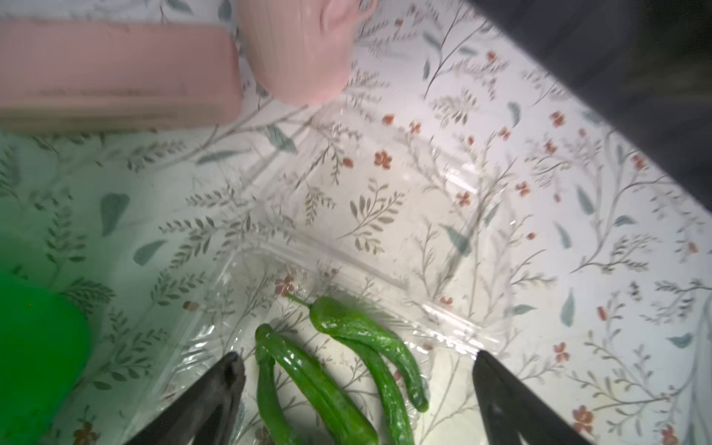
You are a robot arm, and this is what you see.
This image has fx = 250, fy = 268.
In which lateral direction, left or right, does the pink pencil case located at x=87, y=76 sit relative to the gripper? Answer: left
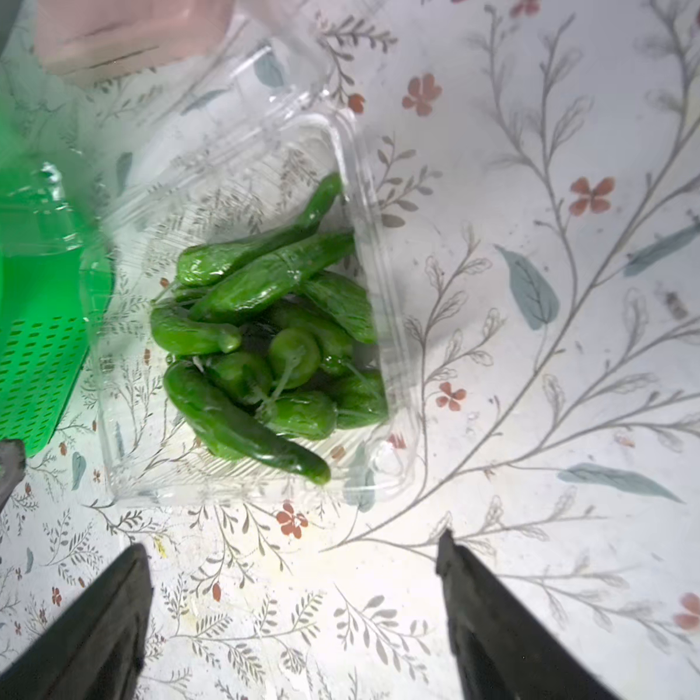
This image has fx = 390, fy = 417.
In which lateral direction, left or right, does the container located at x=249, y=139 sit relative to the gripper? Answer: left
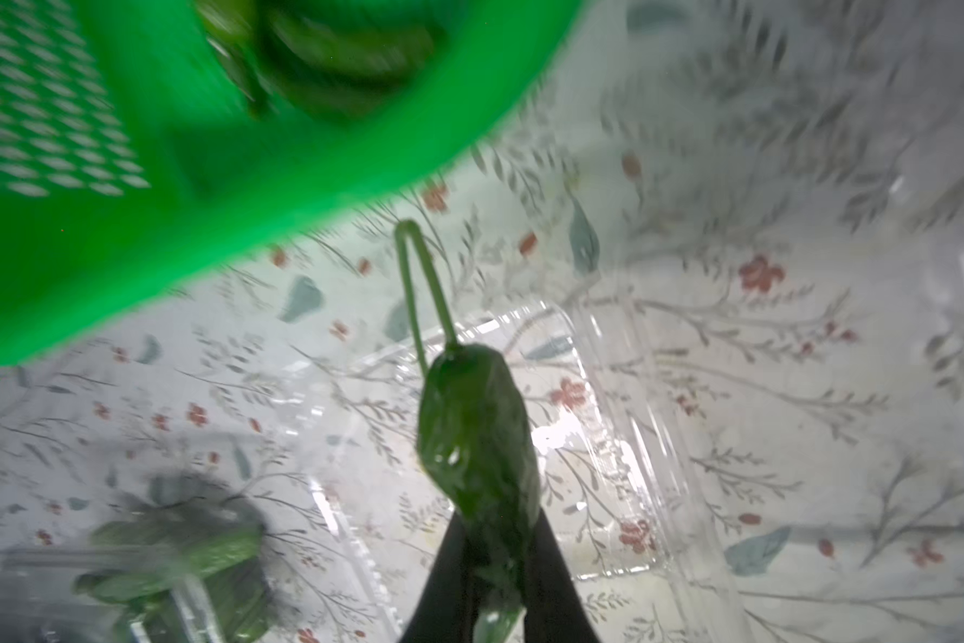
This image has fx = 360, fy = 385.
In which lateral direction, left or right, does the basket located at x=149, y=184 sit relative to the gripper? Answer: left
